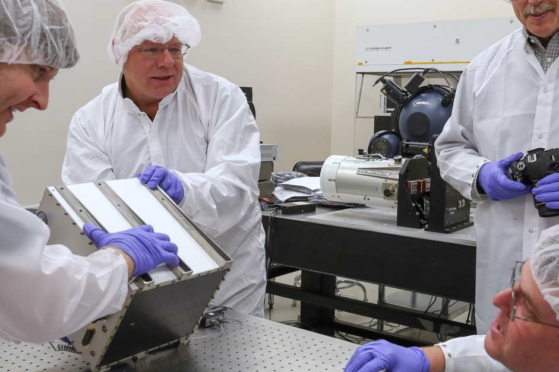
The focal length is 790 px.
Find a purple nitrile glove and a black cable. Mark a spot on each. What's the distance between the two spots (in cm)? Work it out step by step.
Purple nitrile glove: at (137, 246), depth ≈ 121.4 cm
Black cable: at (422, 72), depth ≈ 278.7 cm
Difference across the image ≈ 89.0 cm
Depth difference = 278.7 - 121.4 = 157.3 cm
Total distance = √(difference across the image² + depth difference²) = √(89.0² + 157.3²) = 180.7 cm
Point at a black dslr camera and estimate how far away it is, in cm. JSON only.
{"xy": [538, 172], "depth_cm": 165.5}
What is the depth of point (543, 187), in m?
1.64
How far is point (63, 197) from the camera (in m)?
1.37
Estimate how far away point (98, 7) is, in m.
3.35
